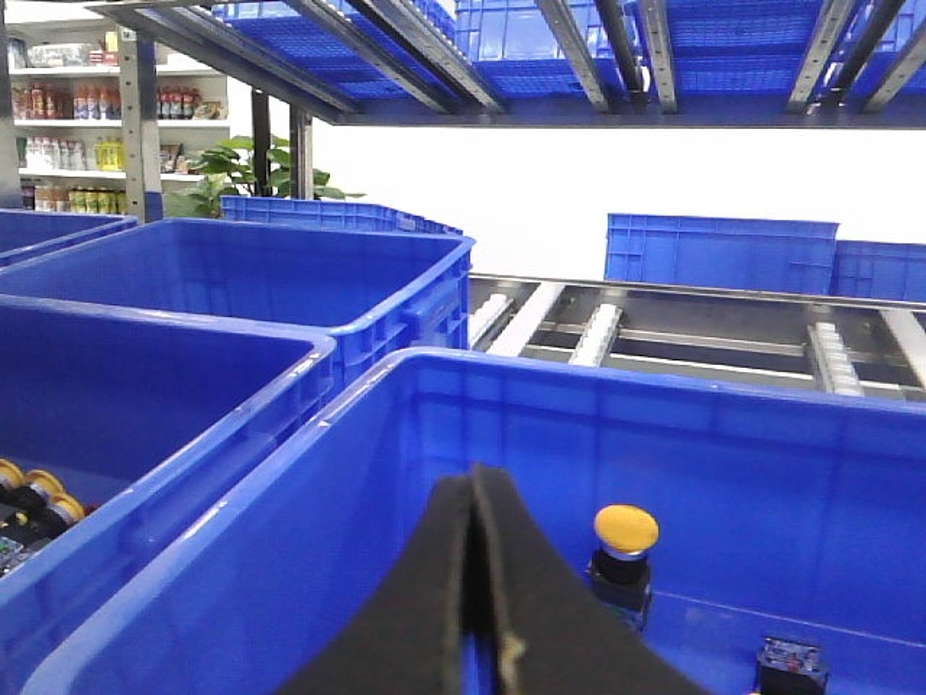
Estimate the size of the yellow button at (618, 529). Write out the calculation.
True span ≈ 3.7 cm
Endpoints: (595, 529), (657, 529)
Span in pixels = 657 - 595 = 62 px
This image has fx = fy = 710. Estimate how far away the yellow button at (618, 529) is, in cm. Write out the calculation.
Distance = focal length · true span / span in pixels = 710 · 3.7 / 62 = 42.4 cm
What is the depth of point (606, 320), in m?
1.069
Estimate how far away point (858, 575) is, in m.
0.442
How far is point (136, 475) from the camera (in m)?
0.619
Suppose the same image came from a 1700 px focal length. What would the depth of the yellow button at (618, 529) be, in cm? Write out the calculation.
Distance = focal length · true span / span in pixels = 1700 · 3.7 / 62 = 101.5 cm
